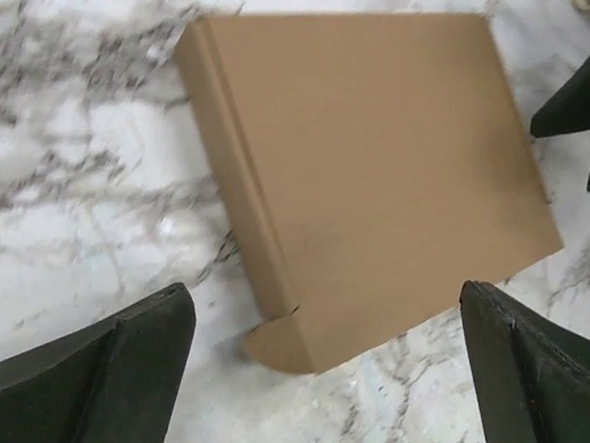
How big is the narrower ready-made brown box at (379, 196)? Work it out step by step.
Physical size ≈ 15.9 cm
Edge pixels: (336, 14), (410, 326)
Size in pixels = √((410 − 336)² + (326 − 14)²) = 321 px
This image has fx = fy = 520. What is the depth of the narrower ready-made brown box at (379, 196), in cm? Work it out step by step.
Depth = focal length × physical size ÷ size in pixels = 520 × 15.9 ÷ 321 = 25.8 cm
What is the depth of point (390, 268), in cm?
24.5
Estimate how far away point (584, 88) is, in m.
0.32
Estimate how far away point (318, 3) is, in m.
0.30
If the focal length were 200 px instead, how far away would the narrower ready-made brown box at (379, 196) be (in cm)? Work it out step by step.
Depth = focal length × physical size ÷ size in pixels = 200 × 15.9 ÷ 321 = 9.9 cm
